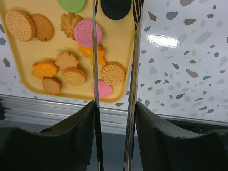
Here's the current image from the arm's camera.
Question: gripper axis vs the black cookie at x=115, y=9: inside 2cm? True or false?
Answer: false

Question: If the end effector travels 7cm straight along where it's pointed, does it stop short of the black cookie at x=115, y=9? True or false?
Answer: true

